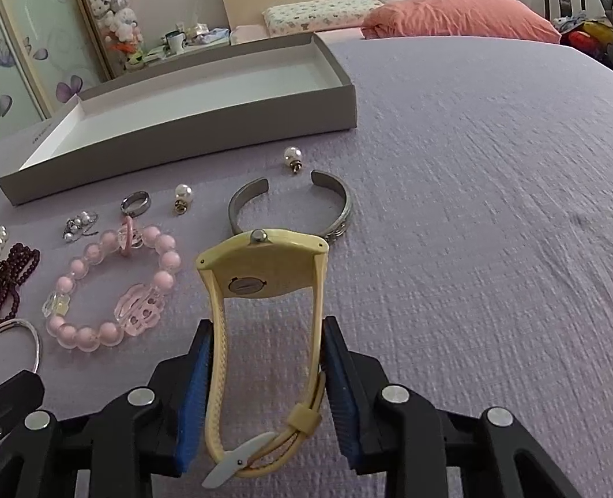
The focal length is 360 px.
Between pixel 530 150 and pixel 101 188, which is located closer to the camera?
pixel 530 150

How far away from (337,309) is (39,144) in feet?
1.22

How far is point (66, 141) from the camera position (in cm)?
33.5

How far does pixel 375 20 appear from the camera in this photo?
119.1 cm

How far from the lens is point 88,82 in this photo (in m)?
1.66

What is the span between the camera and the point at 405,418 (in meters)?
0.07

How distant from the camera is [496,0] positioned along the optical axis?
0.96m

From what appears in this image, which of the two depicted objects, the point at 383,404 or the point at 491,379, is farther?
the point at 491,379

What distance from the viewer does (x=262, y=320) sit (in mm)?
151

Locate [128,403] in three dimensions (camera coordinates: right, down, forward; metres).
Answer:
(-0.039, 0.035, 0.067)

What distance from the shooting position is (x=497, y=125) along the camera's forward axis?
24.2 cm

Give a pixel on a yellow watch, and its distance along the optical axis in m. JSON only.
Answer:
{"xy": [264, 268], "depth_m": 0.127}

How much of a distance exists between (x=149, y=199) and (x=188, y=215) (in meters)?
0.04

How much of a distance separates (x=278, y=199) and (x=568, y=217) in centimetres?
17.7

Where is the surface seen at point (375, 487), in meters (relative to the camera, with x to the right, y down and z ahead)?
(0.025, 0.080, 0.099)

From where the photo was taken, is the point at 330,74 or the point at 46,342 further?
the point at 330,74

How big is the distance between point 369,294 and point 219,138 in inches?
6.32

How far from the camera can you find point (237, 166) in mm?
237
